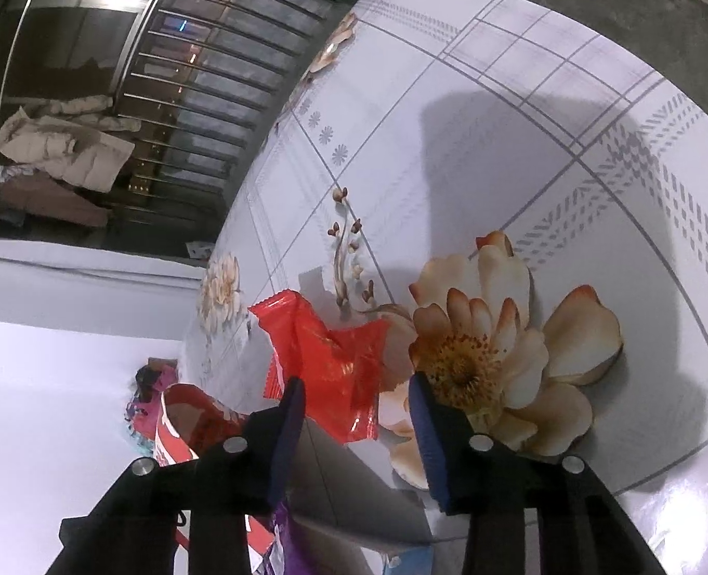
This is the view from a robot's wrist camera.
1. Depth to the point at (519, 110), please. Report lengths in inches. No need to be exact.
Roughly 4 inches.
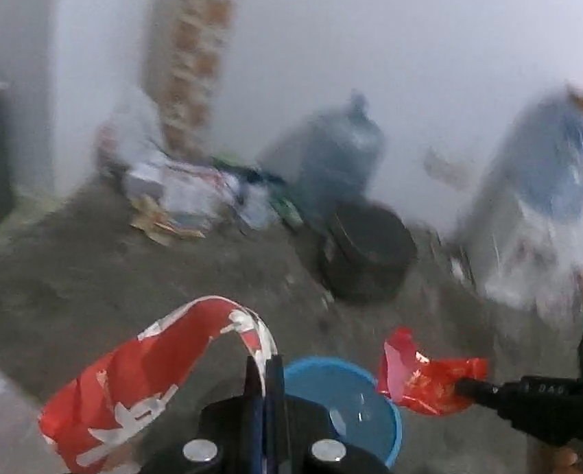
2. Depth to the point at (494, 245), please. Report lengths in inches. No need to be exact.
Roughly 57 inches.
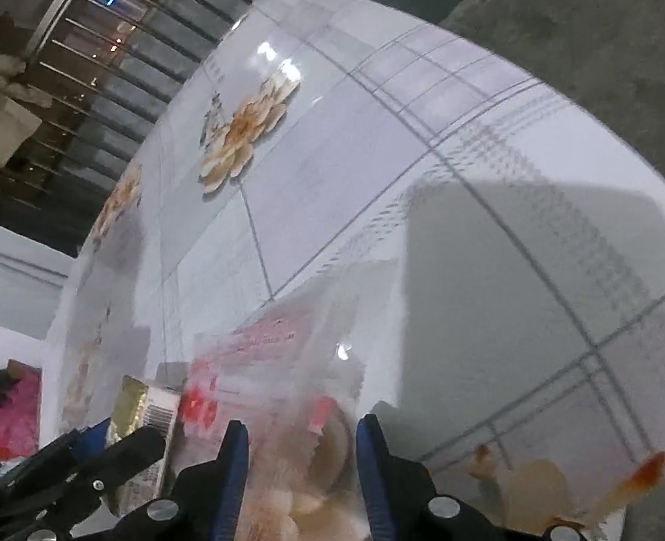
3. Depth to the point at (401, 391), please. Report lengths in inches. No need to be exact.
Roughly 5 inches.
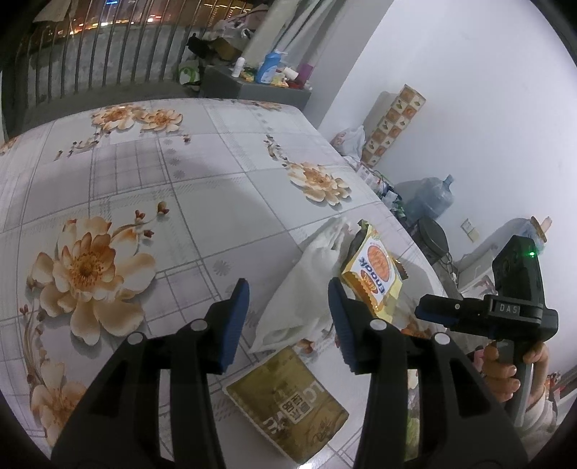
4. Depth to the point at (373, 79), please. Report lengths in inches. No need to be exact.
Roughly 49 inches.
